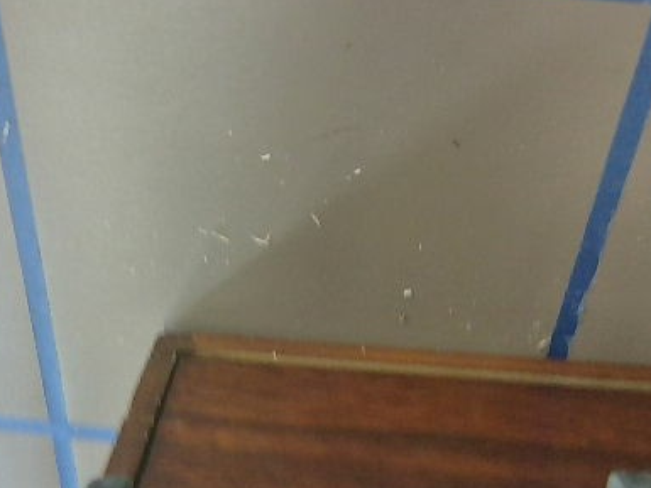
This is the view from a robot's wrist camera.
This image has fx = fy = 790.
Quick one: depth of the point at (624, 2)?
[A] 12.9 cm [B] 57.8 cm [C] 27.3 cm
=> [C] 27.3 cm
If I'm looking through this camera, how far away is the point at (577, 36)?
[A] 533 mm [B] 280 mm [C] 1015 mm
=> [B] 280 mm
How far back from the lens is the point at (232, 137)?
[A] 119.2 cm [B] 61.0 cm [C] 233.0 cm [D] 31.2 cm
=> [D] 31.2 cm
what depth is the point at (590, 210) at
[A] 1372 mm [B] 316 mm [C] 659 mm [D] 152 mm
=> [B] 316 mm
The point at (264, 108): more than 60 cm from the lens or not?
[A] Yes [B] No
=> [B] No
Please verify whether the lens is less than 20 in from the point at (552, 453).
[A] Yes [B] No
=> [A] Yes
